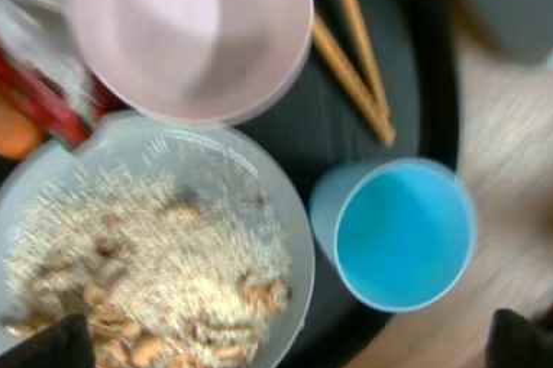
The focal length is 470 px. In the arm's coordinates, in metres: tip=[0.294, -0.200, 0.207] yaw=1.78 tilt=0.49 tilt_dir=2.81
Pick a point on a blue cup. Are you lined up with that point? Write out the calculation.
Blue cup: pixel (390, 210)
Where the gripper would land: (206, 212)
Offset right in the image ≈ 0.116 m
Offset up in the image ≈ -0.001 m
Image right, in the arm's axes = (cos(yaw), sin(yaw)) = (cos(1.78), sin(1.78)) = (-0.208, 0.978)
Image up, in the arm's axes = (-sin(yaw), cos(yaw)) = (-0.978, -0.208)
Move = offset right × image right + offset up × image up = 0.116 × (-0.208, 0.978) + (-0.001) × (-0.978, -0.208) = (-0.023, 0.114) m
Goal = tip + move = (0.294, -0.200) + (-0.023, 0.114) = (0.271, -0.086) m
Length of the move = √((-0.023)² + 0.114²) = 0.116 m
Lined up (within 0.02 m)? 0.116 ≥ 0.02, so no
